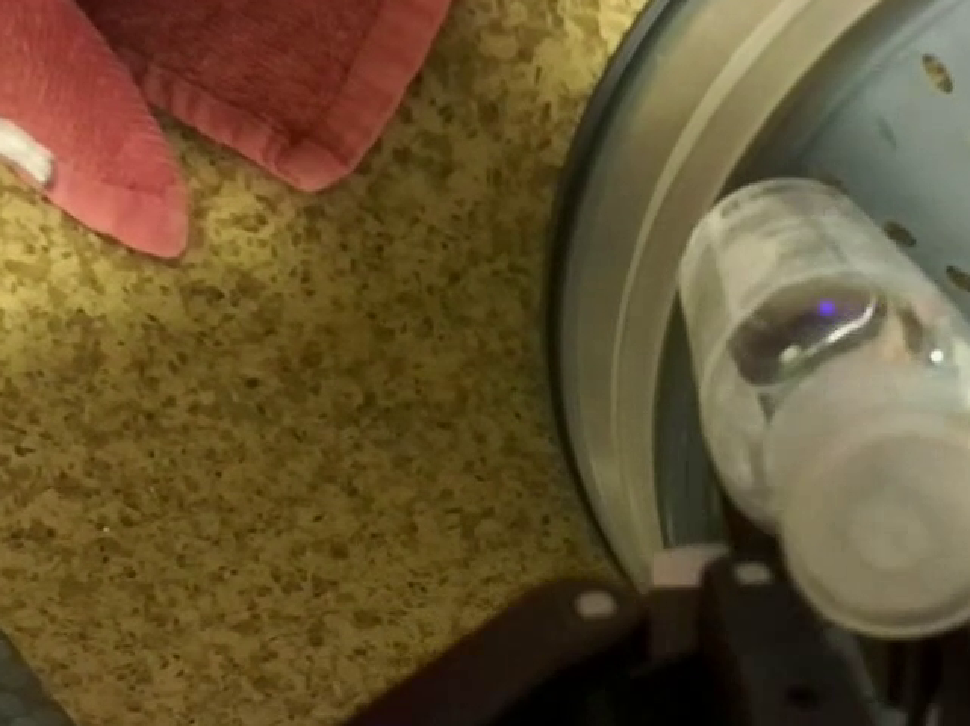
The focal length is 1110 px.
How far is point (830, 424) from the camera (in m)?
0.115
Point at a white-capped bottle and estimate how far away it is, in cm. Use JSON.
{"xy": [851, 404], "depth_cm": 11.6}
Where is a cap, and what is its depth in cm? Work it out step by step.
Position in the image: (890, 465)
Edge pixels: (876, 366), (927, 634)
Apparent size = √((927 − 876)² + (634 − 366)²) = 273 px
True size ≈ 2.9 cm
Depth = focal length × true size / apparent size = 1110 × 2.9 / 273 = 11.8 cm
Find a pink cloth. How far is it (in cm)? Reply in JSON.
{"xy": [232, 3], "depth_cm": 25.2}
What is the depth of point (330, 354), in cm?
28.8
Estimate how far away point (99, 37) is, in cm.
23.1
